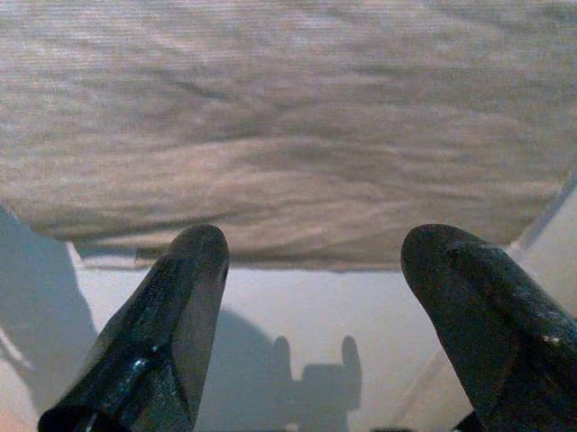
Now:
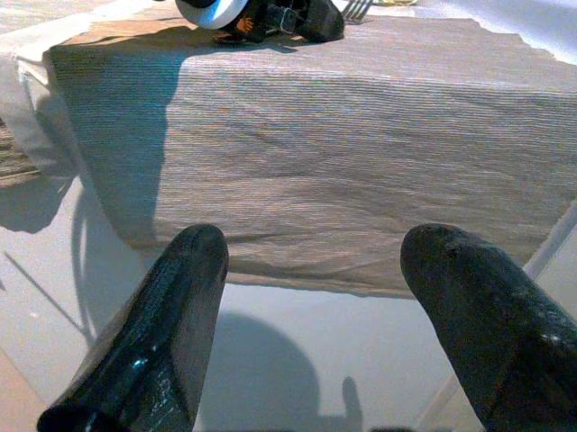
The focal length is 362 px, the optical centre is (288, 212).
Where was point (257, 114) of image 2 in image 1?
[181, 55]
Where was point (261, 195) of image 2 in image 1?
[205, 166]
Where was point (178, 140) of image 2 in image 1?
[80, 98]
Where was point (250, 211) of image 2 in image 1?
[193, 187]
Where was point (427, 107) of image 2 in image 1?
[410, 31]
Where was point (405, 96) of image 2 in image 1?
[380, 17]
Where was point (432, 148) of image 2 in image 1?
[417, 88]
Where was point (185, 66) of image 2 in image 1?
out of view
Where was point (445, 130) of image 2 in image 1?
[434, 62]
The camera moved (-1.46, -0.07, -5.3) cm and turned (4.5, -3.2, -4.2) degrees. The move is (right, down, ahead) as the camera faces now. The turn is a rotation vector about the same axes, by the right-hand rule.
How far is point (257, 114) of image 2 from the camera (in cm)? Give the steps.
Match in image 1: (181, 55)
Lens distortion: small
Without the rotation = (181, 55) rotated by (-4.5, 3.2, 4.2) degrees = (216, 83)
Disparity in x = 216 - 257 = -41 px
Pixels from centre = 216 - 288 = -72 px
Depth = (focal length · move right - pixels from centre · move ahead) / disparity = (362 · (-1.46) - (-72) · (-5.3)) / (-41) = (-528.52 - 381.6) / (-41) = -910.12 / (-41) = 22.2 cm
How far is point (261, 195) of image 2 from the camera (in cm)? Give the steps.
Match in image 1: (205, 166)
Lens distortion: small
Without the rotation = (205, 166) rotated by (-4.5, 3.2, 4.2) degrees = (229, 190)
Disparity in x = 229 - 261 = -32 px
Pixels from centre = 229 - 288 = -59 px
Depth = (focal length · move right - pixels from centre · move ahead) / disparity = (362 · (-1.46) - (-59) · (-5.3)) / (-32) = (-528.52 - 312.7) / (-32) = -841.22 / (-32) = 26.3 cm
